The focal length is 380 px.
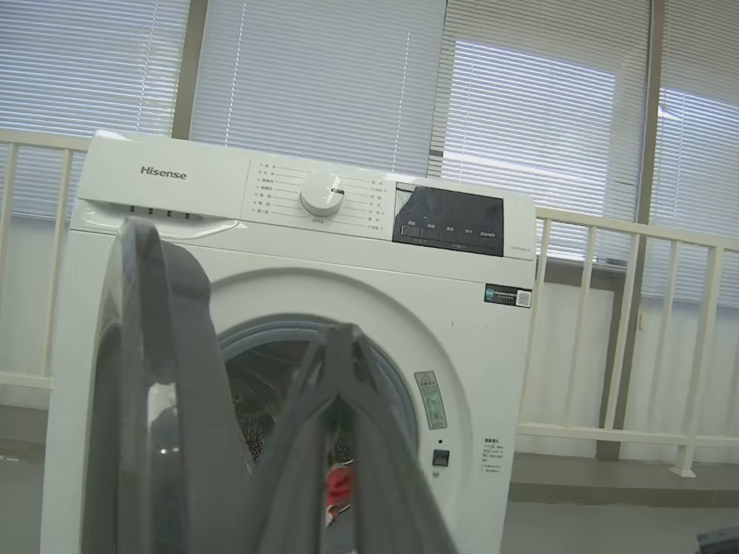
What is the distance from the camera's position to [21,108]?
1074mm

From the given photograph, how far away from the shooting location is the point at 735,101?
1455mm

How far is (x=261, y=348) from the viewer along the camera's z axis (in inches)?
18.29

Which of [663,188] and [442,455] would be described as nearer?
[442,455]

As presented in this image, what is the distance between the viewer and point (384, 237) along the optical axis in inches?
18.83

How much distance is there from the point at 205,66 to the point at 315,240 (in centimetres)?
108.6

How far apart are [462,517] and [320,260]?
37.4 cm

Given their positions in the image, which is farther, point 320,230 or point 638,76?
point 638,76

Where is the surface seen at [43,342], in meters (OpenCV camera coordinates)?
(-0.975, 0.199, 1.043)

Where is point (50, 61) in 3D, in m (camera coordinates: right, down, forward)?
(-1.025, -0.695, 1.085)

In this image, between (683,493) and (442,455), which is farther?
(683,493)

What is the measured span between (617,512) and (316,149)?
60.17 inches

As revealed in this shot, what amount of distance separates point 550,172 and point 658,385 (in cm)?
84.8

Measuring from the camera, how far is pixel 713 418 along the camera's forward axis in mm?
1354

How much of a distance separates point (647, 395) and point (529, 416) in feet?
1.386

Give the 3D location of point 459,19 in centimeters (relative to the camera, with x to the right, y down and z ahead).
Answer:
(31.9, -91.3, 129.9)

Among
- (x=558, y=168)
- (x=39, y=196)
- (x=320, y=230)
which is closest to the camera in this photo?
(x=320, y=230)

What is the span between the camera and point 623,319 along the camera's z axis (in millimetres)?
1321

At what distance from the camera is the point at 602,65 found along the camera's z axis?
4.536 feet

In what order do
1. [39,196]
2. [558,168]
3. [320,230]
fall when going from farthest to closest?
[558,168]
[39,196]
[320,230]

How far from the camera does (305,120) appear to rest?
1.240 metres

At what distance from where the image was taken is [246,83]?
1208 millimetres

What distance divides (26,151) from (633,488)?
87.10 inches
